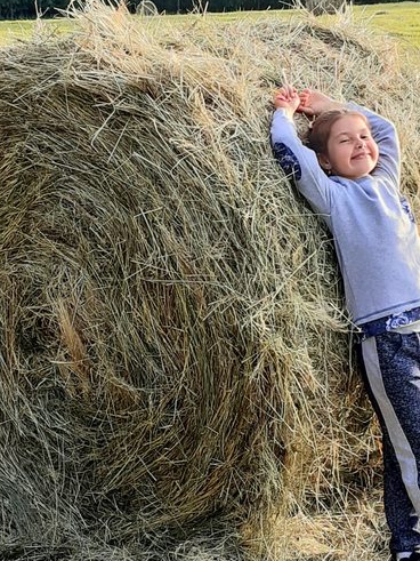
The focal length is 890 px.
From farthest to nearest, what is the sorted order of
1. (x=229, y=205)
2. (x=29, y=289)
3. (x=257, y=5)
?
(x=257, y=5) → (x=29, y=289) → (x=229, y=205)

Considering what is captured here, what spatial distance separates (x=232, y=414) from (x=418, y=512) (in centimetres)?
73

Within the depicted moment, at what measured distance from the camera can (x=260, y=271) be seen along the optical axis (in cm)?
273

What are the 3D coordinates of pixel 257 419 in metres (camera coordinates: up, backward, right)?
(-0.44, -2.83, 0.15)

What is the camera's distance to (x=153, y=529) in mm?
3233

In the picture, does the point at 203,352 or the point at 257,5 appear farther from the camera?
the point at 257,5

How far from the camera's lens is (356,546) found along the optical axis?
315 centimetres

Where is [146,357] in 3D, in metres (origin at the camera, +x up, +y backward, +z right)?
(-0.26, -3.04, -0.22)

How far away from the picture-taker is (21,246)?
3255mm

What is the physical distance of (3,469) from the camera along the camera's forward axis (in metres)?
3.47

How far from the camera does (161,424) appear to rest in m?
3.08

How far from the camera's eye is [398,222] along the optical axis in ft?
9.65

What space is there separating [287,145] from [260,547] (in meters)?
1.35

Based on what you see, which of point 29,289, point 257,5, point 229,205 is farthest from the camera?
point 257,5

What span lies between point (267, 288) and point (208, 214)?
30cm

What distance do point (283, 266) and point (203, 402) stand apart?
537 mm

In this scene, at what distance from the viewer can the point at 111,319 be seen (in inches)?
122

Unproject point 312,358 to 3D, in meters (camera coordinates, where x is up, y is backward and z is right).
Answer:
(-0.25, -2.88, 0.33)

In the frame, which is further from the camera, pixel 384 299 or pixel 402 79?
pixel 402 79

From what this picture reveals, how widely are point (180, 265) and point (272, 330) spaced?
1.19 ft

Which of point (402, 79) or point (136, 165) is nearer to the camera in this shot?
point (136, 165)

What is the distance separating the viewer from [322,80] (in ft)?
11.1

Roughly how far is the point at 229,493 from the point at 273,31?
195cm
